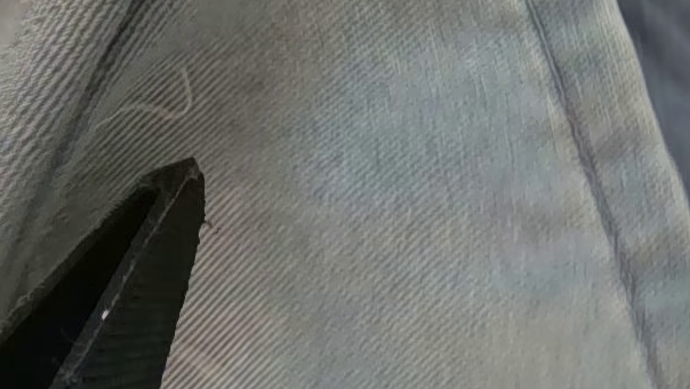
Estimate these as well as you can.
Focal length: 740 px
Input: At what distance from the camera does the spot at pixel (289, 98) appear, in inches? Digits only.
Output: 5.7
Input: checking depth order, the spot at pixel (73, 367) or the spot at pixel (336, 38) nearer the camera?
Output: spot at pixel (73, 367)
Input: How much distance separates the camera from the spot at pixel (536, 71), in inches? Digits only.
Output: 5.5
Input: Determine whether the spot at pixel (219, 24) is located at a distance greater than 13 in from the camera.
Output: nope
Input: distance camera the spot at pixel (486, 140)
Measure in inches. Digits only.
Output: 5.5
